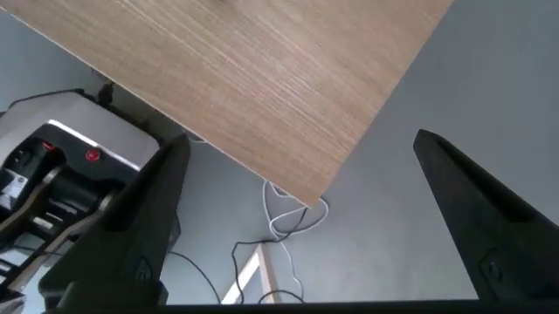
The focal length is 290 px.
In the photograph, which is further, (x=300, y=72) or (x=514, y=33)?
(x=514, y=33)

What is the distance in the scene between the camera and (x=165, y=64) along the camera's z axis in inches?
10.10

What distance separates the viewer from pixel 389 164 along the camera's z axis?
1118 mm

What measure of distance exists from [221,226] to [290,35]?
2.872 ft

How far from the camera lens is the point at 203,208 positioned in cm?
101.2

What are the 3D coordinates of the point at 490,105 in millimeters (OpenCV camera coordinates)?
(857, -203, 1151)

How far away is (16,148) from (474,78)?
151.7 cm

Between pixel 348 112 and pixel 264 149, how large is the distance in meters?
0.095

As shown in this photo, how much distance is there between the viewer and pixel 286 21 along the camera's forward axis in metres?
0.269

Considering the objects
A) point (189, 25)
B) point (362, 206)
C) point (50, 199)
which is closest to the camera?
point (189, 25)

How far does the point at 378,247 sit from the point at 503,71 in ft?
2.854

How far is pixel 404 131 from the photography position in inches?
43.79

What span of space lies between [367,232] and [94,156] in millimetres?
974

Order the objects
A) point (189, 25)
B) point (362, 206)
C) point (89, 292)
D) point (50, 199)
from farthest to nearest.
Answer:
1. point (362, 206)
2. point (50, 199)
3. point (189, 25)
4. point (89, 292)

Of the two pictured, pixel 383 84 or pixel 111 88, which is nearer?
pixel 383 84

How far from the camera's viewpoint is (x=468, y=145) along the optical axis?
1.159m

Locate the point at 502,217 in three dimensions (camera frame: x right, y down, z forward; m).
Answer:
(0.058, 0.016, 0.074)

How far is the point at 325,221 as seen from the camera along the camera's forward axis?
1.101 meters

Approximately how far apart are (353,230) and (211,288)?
585 millimetres

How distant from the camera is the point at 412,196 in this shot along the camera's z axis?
3.783 feet

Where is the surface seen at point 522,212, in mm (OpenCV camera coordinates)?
(65, 15, 75)

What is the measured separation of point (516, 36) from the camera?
1.130 meters

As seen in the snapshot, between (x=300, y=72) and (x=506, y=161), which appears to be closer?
(x=300, y=72)
